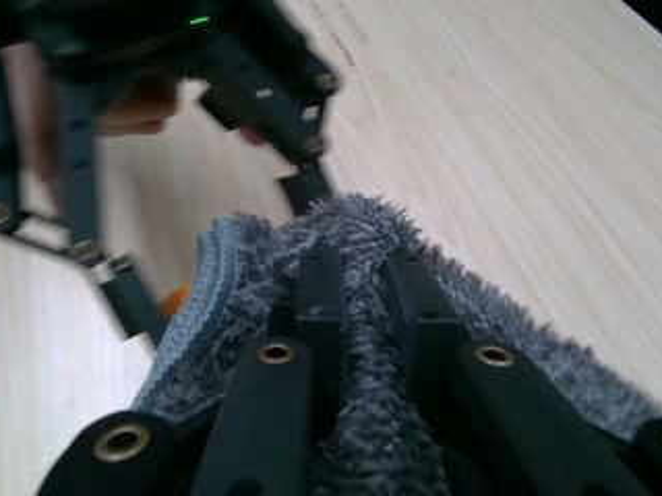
Estimate how far from the lens the point at (598, 156) is.
[A] 0.349m
[B] 0.708m
A
If you measured from the camera, would the point at (50, 36) or the point at (334, 168) be closer?
[A] the point at (334, 168)
[B] the point at (50, 36)
B
Is the point at (36, 125) or the point at (342, 42) the nearer one?
[A] the point at (36, 125)
[B] the point at (342, 42)
A
From the camera, how far is the point at (520, 83)?
[A] 0.386m
[B] 1.560m
[C] 0.776m
[D] 3.137m
A
How far apart, point to point, are the point at (334, 168) and the point at (50, 36)?
[A] 0.304m
[B] 0.201m
B
